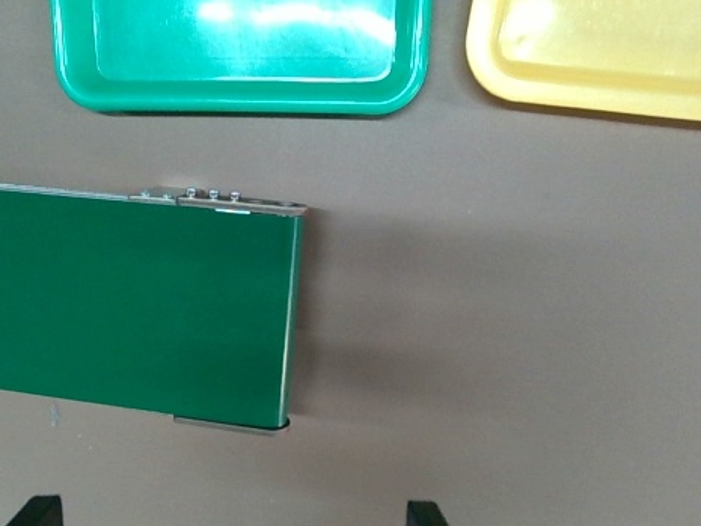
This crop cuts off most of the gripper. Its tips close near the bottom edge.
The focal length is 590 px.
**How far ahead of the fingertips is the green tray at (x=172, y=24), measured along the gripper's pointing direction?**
0.271 m

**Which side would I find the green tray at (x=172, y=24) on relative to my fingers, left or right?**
left

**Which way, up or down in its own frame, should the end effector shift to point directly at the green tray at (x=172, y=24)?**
up

